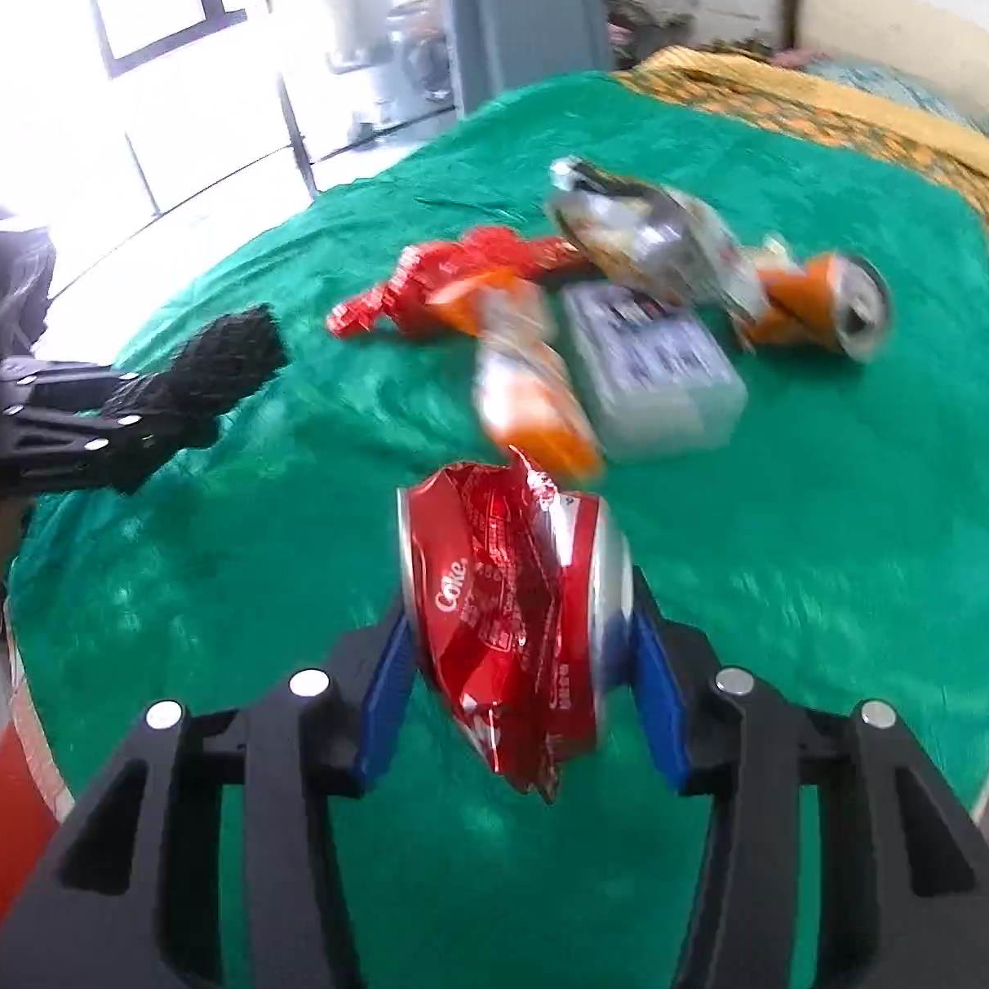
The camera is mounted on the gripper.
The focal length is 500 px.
gripper aperture needed for the crushed red Coke can at (518, 585)? Answer: Somewhere near 4 cm.
Which sits closer to the camera, the crushed red Coke can at (518, 585) or the green cloth, in this frame? Answer: The closer one is the crushed red Coke can.
